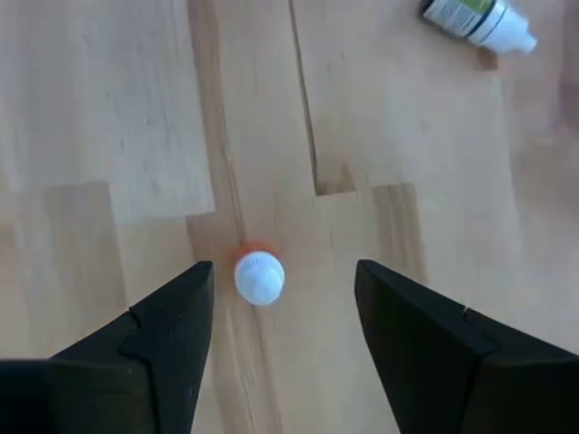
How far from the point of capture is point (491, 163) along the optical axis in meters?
0.18

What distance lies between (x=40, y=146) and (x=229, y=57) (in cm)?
9.0

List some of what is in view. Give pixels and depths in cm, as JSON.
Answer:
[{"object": "tiny white-capped vial", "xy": [259, 276], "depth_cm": 12.8}]

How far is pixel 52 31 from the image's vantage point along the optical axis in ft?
0.52

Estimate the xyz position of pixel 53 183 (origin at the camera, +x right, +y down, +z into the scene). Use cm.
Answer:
(-10.1, -1.4, 15.9)

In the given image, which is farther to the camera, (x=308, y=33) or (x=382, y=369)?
(x=308, y=33)

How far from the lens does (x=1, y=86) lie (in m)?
0.15

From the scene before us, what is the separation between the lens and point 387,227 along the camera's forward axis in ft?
0.57

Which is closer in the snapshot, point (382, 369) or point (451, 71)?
point (382, 369)

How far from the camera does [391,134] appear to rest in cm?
17.4

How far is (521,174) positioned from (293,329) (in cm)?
12.2

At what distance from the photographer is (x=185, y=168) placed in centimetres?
16.5

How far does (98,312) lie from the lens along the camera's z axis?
0.534 ft

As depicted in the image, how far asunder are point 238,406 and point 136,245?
3.29 inches

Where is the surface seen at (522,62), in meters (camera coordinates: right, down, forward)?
(0.102, -0.068, 0.179)

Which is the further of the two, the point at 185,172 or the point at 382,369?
the point at 185,172

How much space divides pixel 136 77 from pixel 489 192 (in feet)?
0.53

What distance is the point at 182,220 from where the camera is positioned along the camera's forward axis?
16.6 centimetres
